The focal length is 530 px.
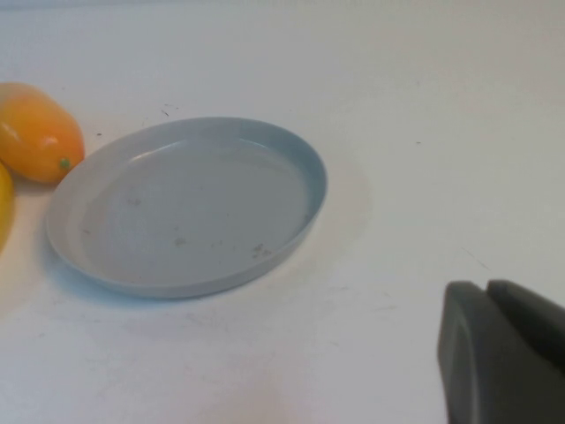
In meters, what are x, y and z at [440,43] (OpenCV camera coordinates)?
(0.167, -0.188, 0.563)

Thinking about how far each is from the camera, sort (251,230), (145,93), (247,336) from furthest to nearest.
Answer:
(145,93) → (251,230) → (247,336)

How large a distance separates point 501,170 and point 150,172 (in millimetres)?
267

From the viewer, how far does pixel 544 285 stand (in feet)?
1.021

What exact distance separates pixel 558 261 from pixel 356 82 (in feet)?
0.876

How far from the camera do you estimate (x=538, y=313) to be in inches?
3.89

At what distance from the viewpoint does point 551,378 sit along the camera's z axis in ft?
0.253

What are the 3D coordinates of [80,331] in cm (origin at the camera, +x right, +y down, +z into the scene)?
(-11.7, 6.3, 31.5)

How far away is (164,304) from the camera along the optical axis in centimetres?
32.5

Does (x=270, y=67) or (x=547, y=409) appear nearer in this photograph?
(x=547, y=409)

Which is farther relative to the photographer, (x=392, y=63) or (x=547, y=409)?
(x=392, y=63)

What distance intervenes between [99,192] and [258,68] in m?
0.232

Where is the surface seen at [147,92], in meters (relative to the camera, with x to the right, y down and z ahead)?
(-0.133, -0.131, 0.539)

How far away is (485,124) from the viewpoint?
0.443 meters

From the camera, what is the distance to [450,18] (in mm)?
610

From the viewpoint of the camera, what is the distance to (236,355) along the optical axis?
0.961ft

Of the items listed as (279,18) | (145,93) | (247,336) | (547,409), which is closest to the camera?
(547,409)

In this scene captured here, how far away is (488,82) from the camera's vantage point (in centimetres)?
49.4

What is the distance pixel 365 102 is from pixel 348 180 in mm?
119

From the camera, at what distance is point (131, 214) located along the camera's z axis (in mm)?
390

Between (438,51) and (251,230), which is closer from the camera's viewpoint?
(251,230)

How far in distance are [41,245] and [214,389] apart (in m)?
0.179

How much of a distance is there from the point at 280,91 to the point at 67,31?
0.339 metres
